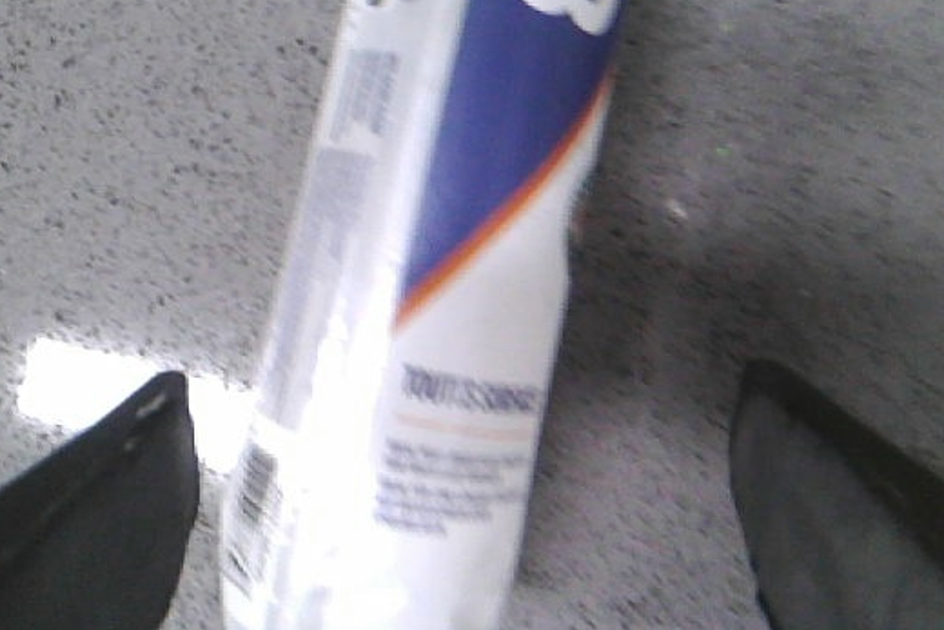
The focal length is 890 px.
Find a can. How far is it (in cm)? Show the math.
Position in the image: (374, 496)
Endpoints: (302, 189), (565, 243)
Size in the image = √((565 - 302)² + (243 - 189)²) = 268 px
True size ≈ 6.2 cm
Depth = focal length · true size / size in the image = 890 · 6.2 / 268 = 20.6 cm
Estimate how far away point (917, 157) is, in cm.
26.9
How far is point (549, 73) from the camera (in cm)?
19.6
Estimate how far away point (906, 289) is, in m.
0.26
